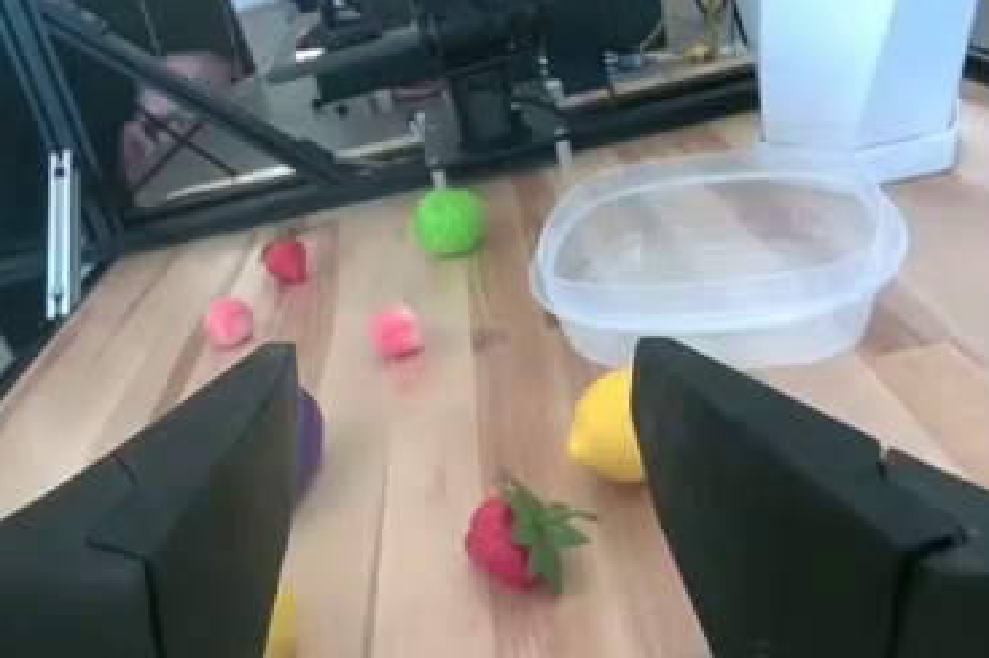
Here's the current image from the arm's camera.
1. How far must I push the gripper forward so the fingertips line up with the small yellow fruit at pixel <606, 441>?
Approximately 20 centimeters
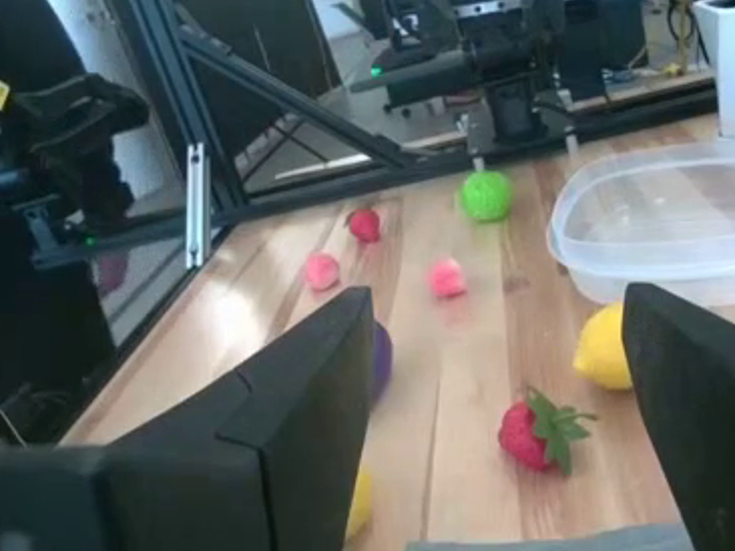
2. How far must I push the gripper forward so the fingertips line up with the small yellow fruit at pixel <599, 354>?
Approximately 20 centimeters
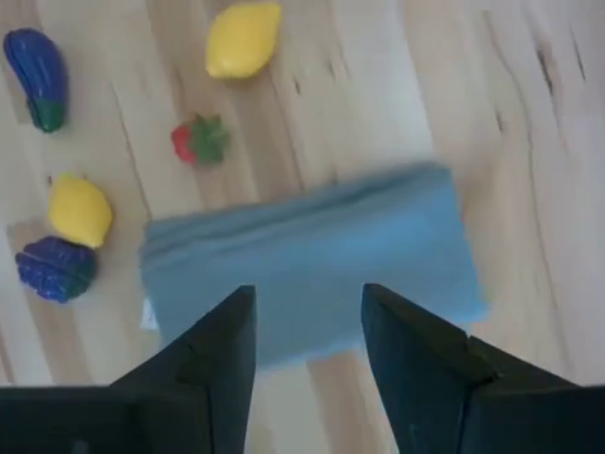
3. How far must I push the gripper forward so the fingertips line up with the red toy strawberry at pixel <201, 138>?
Approximately 20 centimeters
